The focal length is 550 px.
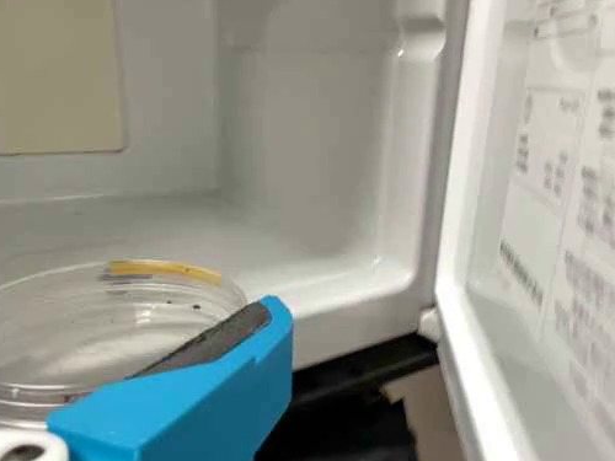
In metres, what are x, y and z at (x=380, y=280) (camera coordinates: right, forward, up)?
(0.043, 0.326, -0.030)

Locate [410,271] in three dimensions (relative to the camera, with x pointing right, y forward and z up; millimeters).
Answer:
(61, 328, -24)

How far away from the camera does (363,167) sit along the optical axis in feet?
1.150

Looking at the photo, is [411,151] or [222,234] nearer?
[411,151]

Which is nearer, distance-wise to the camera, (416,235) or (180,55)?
(416,235)

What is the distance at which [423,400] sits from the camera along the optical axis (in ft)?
1.061

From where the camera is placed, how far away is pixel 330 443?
0.964 feet

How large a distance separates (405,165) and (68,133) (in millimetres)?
269

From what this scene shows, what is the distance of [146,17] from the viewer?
1.447 ft

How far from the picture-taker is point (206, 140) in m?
0.495

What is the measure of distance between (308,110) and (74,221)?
18.8cm

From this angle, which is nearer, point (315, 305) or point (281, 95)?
point (315, 305)

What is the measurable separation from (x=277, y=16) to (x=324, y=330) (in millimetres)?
234

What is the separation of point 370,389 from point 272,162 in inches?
7.79

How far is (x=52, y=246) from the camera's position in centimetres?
36.9

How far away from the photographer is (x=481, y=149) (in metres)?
0.285

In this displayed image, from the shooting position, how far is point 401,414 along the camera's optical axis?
0.316 meters
